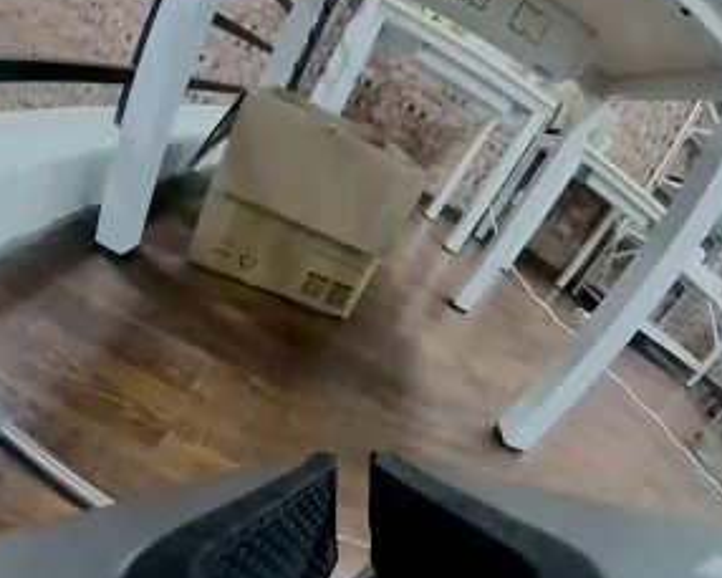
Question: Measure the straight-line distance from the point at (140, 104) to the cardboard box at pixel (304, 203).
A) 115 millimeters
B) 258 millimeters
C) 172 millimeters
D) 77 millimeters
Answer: B

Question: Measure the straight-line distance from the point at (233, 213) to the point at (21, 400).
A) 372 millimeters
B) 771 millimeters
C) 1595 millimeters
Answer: A

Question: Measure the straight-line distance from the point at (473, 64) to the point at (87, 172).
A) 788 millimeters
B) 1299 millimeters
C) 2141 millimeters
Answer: B

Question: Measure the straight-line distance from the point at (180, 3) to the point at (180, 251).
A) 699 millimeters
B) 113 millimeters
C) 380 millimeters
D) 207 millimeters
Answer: C

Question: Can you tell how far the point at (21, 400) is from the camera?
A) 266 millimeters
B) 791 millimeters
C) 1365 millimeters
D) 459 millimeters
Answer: A

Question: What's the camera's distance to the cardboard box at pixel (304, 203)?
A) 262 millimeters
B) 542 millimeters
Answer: B

